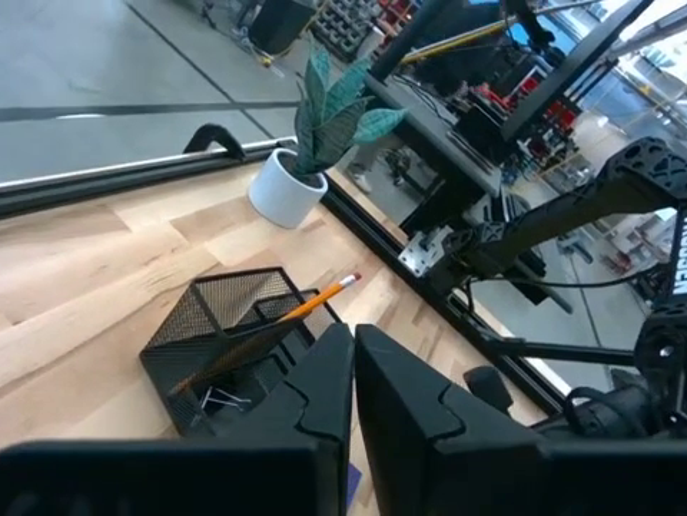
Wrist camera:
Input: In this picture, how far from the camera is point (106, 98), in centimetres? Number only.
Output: 220.7
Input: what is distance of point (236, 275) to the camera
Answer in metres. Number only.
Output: 0.358
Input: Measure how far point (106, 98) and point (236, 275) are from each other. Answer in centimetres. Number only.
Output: 229.0
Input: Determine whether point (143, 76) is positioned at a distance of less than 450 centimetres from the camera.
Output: Yes
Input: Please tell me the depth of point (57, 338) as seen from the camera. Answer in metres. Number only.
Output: 0.331
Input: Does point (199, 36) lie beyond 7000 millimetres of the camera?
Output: No
